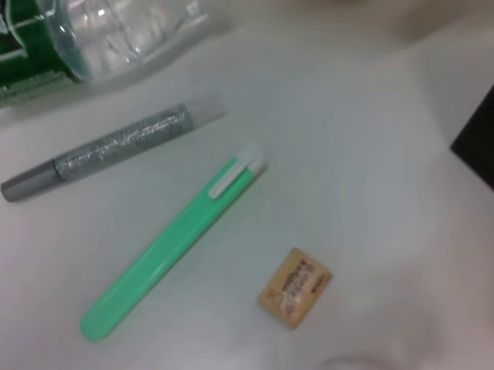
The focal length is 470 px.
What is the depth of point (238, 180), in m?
0.25
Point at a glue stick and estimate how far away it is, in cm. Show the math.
Pixel: (116, 151)
Endpoints: (105, 134), (117, 163)
Span in pixels = √((117 − 105)² + (163 − 134)²) = 31 px
True span ≈ 1.7 cm
Distance from the camera = focal length × true span / span in pixels = 470 × 1.7 / 31 = 25.8 cm
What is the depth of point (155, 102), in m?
0.28
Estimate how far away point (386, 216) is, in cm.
23.8
